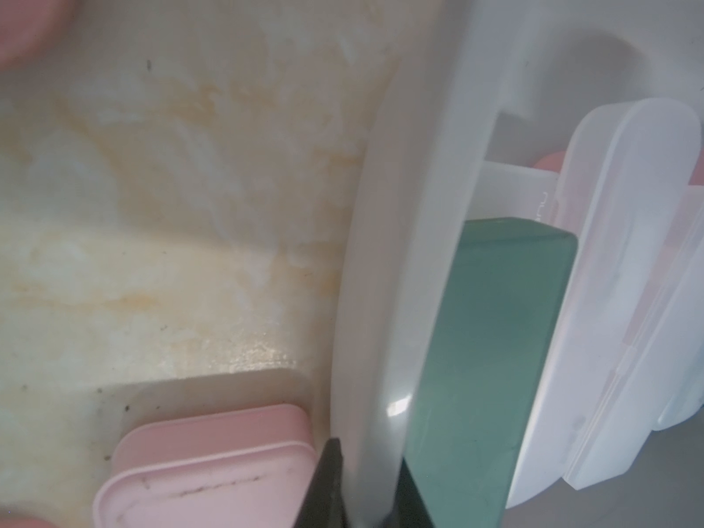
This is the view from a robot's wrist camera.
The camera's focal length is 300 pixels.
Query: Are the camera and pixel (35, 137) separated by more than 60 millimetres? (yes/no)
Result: yes
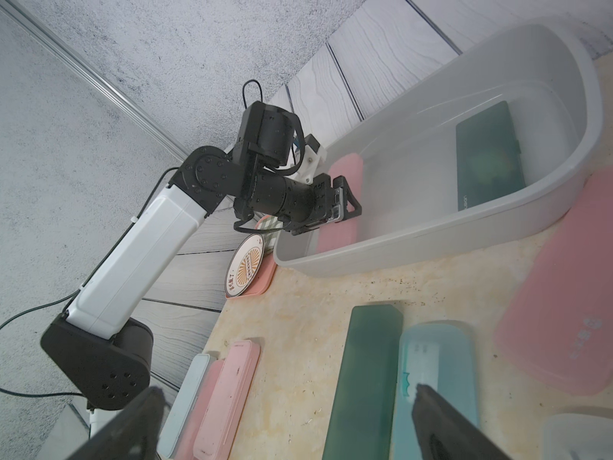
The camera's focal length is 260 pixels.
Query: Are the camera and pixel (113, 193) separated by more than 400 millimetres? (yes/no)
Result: yes
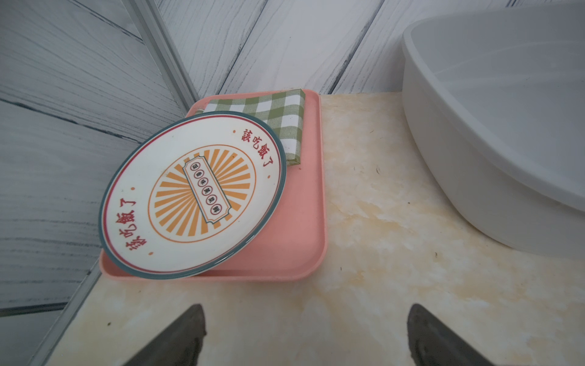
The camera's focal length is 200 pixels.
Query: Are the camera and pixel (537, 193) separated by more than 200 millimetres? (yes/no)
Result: no
